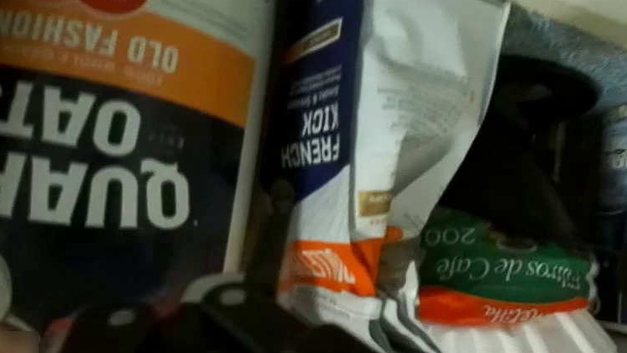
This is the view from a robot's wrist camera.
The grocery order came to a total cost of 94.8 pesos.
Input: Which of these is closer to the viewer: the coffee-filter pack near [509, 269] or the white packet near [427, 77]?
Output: The white packet.
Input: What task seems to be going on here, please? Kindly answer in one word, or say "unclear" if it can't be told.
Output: Unclear
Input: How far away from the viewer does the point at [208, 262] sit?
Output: 22.4 centimetres.
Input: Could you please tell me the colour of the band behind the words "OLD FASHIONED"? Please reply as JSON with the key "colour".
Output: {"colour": "orange"}
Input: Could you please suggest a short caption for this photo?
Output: Upside-down view of pantry groceries
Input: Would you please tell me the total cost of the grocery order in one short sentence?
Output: The grocery order cost 94.8 pesos in total.
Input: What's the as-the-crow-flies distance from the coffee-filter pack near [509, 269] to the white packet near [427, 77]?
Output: 11.6 centimetres.
